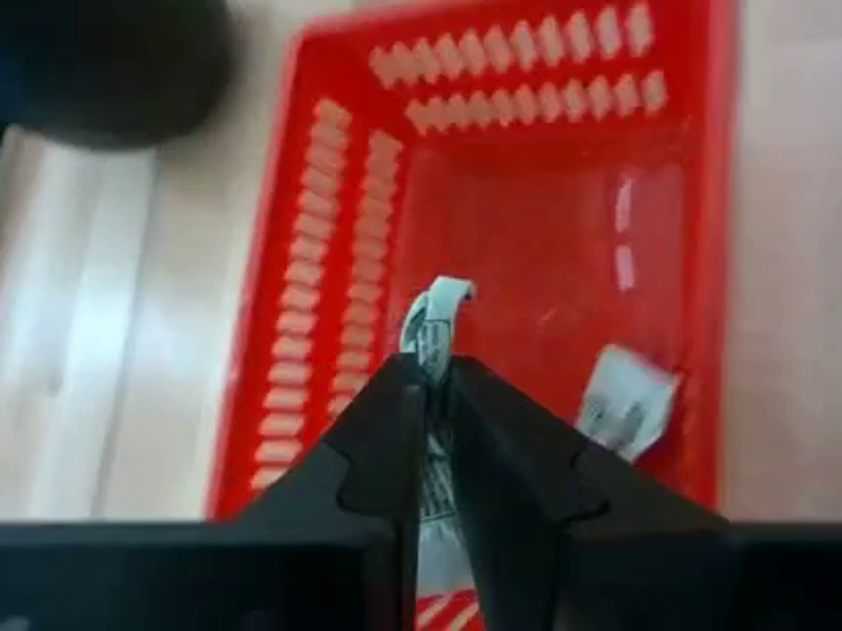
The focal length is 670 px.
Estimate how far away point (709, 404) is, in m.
0.117
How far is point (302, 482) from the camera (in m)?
0.065
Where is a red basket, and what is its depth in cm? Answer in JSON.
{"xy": [535, 201], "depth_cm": 19.8}
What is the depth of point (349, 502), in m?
0.061
